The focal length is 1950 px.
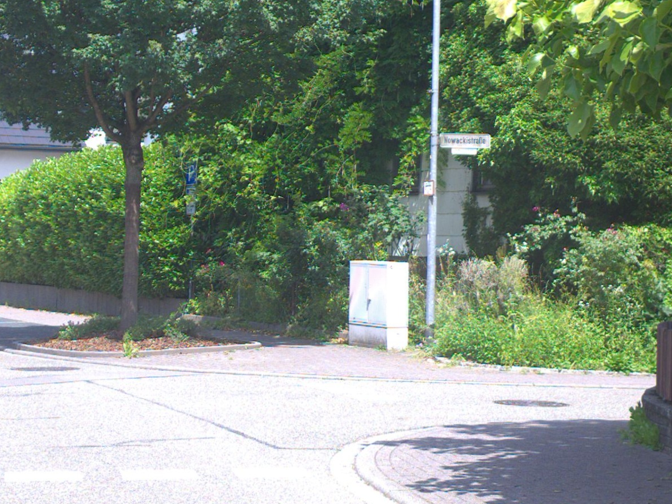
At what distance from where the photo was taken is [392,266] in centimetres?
2618

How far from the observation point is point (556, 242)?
83.7ft

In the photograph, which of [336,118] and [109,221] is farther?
[109,221]

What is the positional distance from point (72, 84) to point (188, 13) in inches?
104

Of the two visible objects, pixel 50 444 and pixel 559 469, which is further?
pixel 50 444

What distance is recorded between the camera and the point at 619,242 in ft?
81.0

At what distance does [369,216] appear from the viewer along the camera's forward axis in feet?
91.0

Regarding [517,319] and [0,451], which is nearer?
[0,451]

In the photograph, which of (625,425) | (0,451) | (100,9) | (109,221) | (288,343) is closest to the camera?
(0,451)

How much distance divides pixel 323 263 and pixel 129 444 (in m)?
15.0

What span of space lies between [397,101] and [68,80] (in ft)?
22.8

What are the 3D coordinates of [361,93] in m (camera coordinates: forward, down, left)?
(31.60, -2.55, -0.41)

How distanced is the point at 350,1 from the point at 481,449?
1141 cm

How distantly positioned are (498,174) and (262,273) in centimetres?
433

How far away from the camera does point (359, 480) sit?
1259 cm

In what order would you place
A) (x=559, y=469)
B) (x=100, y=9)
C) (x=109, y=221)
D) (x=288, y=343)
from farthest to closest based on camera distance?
(x=109, y=221) > (x=288, y=343) > (x=100, y=9) > (x=559, y=469)

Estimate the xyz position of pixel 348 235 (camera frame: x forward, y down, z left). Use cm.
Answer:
(2923, -24, -18)

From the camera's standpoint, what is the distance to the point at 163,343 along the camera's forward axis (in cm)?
2510

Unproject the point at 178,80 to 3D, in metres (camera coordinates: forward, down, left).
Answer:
(23.98, -2.10, 1.94)

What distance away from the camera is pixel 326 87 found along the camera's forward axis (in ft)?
104

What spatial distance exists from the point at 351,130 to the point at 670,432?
18705mm

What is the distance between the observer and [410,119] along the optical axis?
31.1 m

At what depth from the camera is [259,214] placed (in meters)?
32.7
